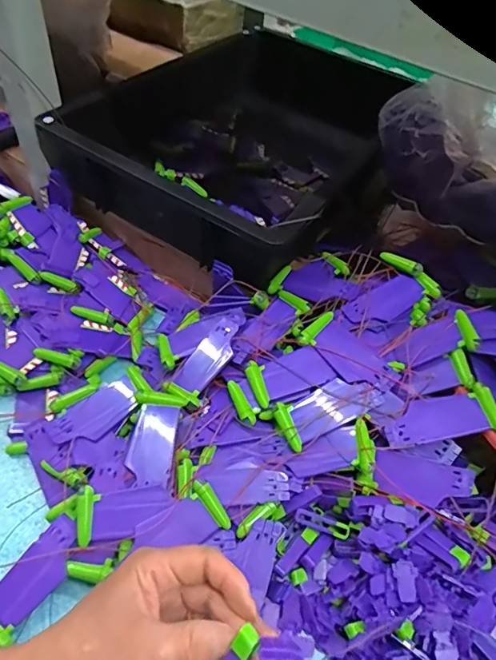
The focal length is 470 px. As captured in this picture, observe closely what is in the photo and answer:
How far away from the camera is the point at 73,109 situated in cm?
53.3

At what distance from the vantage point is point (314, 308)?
17.71 inches

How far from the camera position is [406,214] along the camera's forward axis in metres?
0.521

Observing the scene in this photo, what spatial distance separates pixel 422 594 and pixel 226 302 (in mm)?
300

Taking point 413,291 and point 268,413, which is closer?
point 268,413

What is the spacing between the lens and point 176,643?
250 millimetres

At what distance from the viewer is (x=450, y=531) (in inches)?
14.65

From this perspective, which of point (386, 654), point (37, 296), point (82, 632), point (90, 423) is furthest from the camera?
point (37, 296)

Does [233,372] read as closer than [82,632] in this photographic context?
No

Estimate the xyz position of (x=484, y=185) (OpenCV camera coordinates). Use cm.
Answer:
(25.0, -15.2, 49.9)

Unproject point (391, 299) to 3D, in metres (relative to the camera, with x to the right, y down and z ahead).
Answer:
(0.134, -0.029, 0.441)

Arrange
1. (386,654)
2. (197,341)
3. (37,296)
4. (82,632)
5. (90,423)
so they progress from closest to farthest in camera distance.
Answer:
1. (82,632)
2. (386,654)
3. (90,423)
4. (197,341)
5. (37,296)

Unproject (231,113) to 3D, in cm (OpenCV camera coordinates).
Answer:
(-2.5, -33.3, 72.4)

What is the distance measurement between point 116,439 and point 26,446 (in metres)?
0.085

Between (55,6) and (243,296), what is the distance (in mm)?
436

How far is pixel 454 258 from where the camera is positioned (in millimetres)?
483

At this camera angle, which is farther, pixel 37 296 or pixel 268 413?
pixel 37 296

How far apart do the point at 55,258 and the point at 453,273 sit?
0.421 meters

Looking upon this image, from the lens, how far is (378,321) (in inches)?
17.03

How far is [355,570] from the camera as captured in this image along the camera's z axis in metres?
0.365

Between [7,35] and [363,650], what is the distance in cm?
60.4

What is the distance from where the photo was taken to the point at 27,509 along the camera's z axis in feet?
1.292

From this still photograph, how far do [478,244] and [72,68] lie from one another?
58.9cm
